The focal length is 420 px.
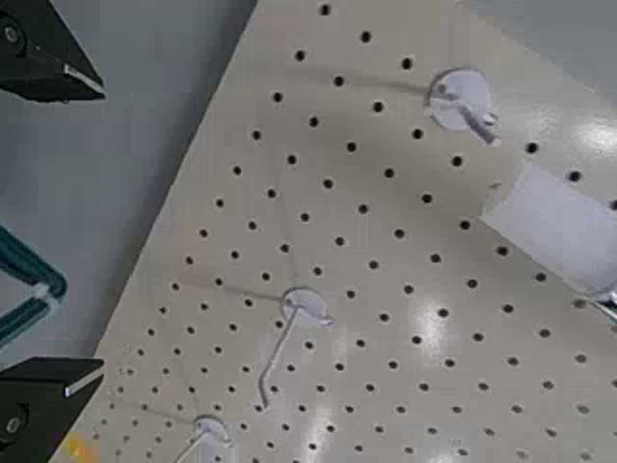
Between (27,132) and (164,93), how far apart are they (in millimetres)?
149

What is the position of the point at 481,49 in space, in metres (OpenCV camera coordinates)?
(0.096, -0.102, 0.237)

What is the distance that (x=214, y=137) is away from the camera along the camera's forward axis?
292 mm

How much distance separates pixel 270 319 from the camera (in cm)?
32.9

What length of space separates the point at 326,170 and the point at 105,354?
11.20 inches

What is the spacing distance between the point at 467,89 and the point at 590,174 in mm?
86

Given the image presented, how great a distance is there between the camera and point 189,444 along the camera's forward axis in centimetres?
40.3

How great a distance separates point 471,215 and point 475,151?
4.0 centimetres

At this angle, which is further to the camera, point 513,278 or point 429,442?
point 429,442

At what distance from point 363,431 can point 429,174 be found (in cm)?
21.8

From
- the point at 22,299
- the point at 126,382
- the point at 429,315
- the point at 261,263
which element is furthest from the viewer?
the point at 22,299

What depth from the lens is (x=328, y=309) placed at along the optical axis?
0.313m

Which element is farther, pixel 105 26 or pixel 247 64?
pixel 105 26

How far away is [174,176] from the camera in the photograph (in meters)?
0.345

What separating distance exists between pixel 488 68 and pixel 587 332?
0.179 metres

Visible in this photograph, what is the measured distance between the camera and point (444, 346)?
0.299 m

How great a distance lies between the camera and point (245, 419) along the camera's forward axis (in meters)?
0.373

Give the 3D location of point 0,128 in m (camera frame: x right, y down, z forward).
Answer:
(-0.282, -0.095, 0.373)

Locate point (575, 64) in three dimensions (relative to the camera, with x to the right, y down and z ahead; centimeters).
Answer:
(14.8, -9.3, 23.7)

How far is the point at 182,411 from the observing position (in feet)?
1.283

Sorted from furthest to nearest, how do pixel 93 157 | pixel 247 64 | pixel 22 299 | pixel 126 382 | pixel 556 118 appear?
pixel 22 299
pixel 126 382
pixel 93 157
pixel 247 64
pixel 556 118

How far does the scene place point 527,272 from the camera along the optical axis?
269 millimetres

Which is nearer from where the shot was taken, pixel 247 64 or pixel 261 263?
pixel 247 64
